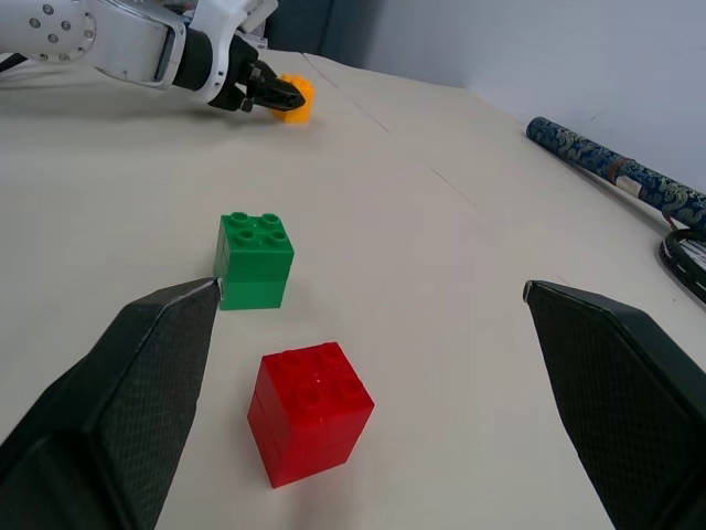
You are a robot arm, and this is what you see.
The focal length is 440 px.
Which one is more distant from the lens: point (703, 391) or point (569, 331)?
point (569, 331)
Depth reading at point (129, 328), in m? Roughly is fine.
approx. 0.07 m
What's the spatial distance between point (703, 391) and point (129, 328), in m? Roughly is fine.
approx. 0.08 m
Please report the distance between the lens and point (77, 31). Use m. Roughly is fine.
approx. 0.28 m
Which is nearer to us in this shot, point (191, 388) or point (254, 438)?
point (191, 388)
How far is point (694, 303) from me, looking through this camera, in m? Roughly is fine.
approx. 0.38 m
